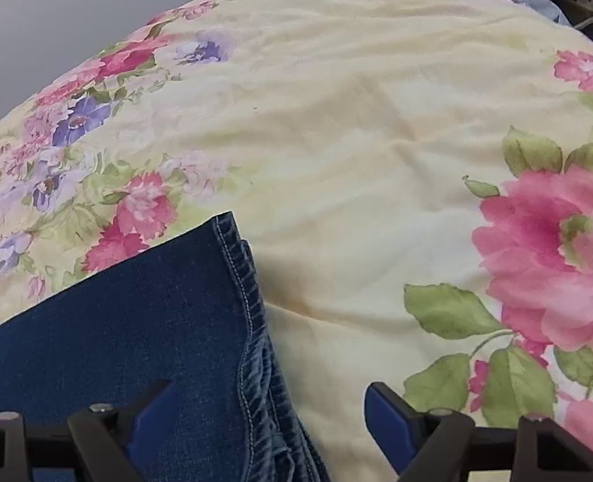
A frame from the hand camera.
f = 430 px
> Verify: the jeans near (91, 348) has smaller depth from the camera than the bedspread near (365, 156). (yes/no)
Yes.
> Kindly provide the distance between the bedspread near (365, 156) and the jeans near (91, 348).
22.3 centimetres.
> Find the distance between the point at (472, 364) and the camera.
19.8 centimetres.
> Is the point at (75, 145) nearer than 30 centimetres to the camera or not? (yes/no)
No.
